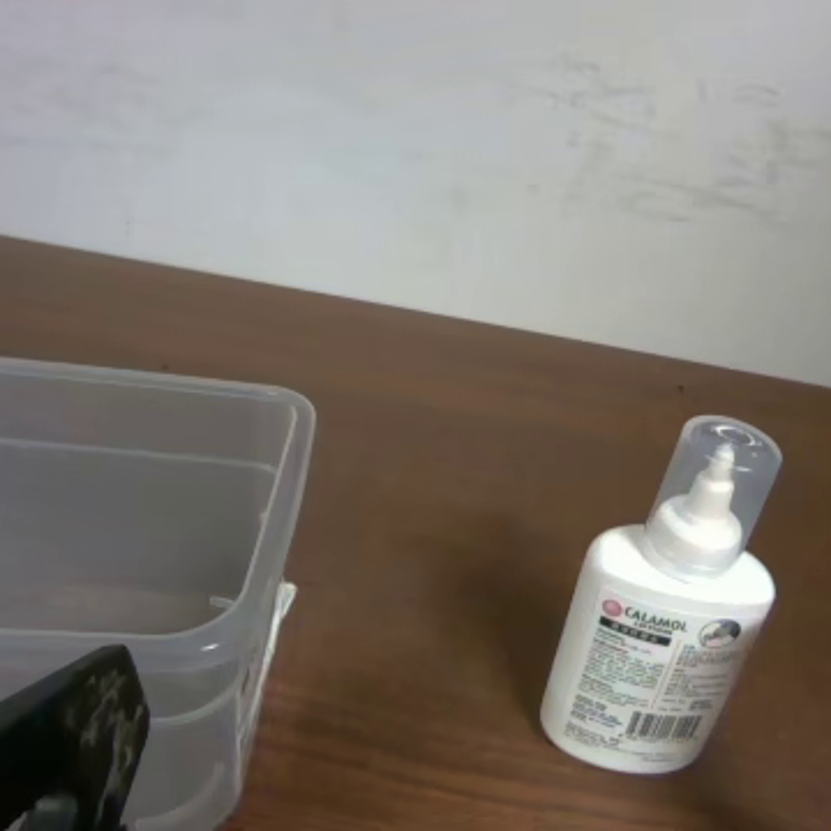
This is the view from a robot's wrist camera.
How far is the fingertip position from the white bottle? Report lengths in mm. Format: JSON Answer: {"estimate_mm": 156}
